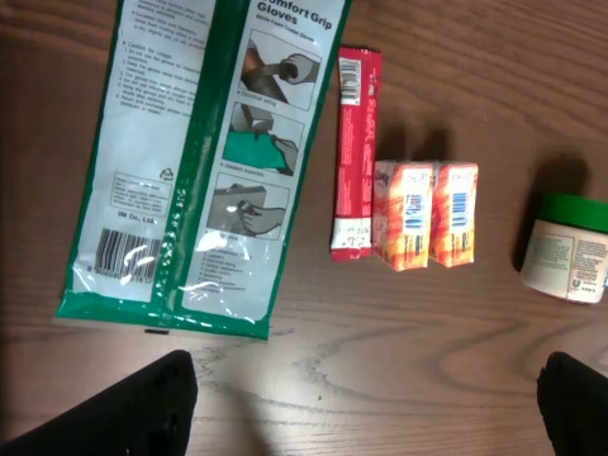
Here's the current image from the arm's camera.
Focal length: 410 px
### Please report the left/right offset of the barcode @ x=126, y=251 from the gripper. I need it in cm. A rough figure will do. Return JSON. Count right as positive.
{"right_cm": -16}

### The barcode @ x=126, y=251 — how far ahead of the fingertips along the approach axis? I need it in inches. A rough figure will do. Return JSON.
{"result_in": 6}

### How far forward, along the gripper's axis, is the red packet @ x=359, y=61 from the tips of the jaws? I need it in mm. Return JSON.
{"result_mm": 248}

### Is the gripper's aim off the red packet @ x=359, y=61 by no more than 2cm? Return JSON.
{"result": false}

